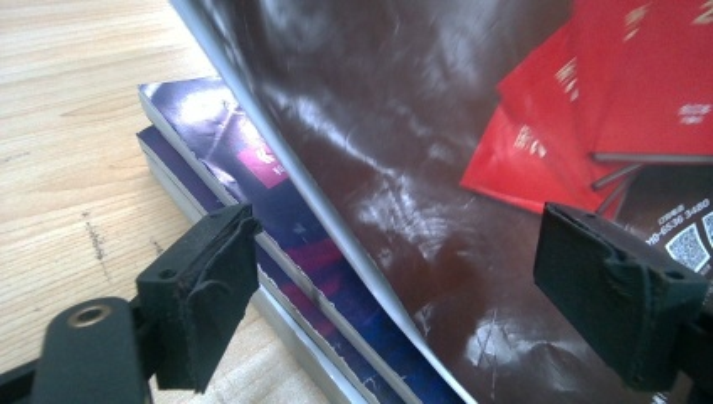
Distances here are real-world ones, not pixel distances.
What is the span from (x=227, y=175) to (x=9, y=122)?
0.503 ft

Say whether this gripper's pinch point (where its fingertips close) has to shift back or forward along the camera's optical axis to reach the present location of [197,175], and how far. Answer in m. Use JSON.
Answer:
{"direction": "forward", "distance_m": 0.042}

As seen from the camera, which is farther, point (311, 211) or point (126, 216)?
point (126, 216)

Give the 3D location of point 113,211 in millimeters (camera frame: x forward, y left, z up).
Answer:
(172, 115, -4)

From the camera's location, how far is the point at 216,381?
0.432 ft

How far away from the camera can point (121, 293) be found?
147mm

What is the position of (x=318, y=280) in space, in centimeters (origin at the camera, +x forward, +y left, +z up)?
(12.3, 1.3, -2.6)

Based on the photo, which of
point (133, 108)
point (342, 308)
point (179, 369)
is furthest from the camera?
point (133, 108)

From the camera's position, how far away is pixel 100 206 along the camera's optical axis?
0.566 feet

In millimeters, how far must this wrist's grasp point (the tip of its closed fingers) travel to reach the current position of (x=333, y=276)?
28

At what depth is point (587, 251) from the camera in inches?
3.01

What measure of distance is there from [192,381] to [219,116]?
0.429 ft

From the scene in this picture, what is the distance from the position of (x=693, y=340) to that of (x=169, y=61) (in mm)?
306

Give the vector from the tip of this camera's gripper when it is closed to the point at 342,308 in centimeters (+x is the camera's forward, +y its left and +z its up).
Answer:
(0.4, 1.4, -2.7)

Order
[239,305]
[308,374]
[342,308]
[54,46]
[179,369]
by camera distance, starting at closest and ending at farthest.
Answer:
[179,369], [239,305], [342,308], [308,374], [54,46]

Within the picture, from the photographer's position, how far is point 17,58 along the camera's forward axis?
0.24 m

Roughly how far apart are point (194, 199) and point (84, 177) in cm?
7.8

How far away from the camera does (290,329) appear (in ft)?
0.43

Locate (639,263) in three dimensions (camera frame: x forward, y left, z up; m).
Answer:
(0.063, -0.049, -0.011)

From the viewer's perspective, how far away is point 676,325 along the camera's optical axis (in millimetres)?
60

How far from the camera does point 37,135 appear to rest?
19.6 centimetres

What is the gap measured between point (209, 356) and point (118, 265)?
0.11 m

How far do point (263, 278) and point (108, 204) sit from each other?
0.10 m

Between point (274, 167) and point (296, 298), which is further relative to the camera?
point (274, 167)

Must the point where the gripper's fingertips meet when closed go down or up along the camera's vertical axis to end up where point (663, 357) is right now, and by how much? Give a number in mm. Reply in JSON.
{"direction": "down", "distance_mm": 19}

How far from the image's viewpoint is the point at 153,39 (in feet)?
0.92
